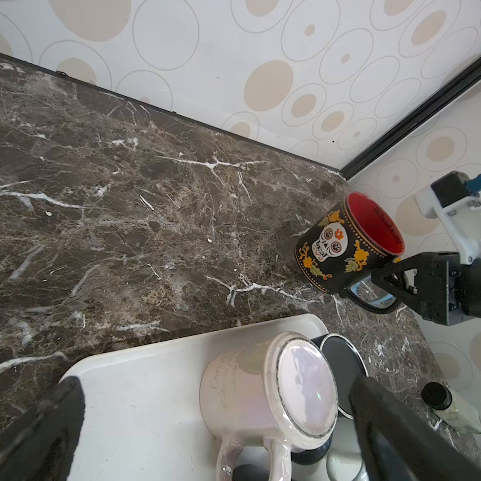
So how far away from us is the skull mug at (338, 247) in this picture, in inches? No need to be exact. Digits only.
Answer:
14
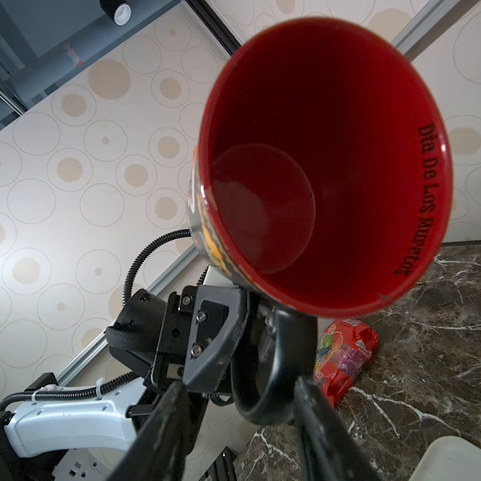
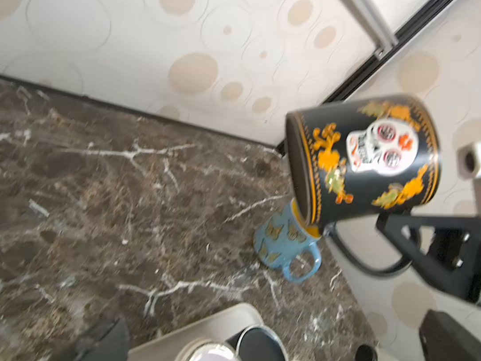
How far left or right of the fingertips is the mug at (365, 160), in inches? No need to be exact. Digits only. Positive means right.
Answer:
+3
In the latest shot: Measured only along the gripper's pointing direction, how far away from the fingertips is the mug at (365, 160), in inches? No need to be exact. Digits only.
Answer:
6
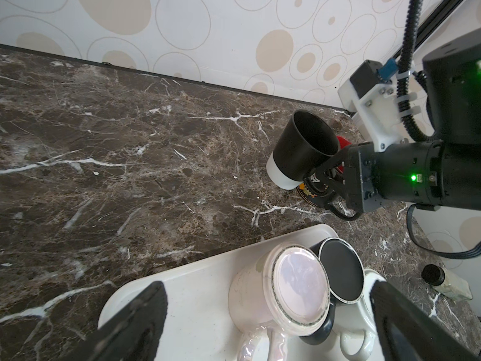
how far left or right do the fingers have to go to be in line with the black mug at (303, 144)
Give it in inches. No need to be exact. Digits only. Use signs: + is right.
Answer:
+2
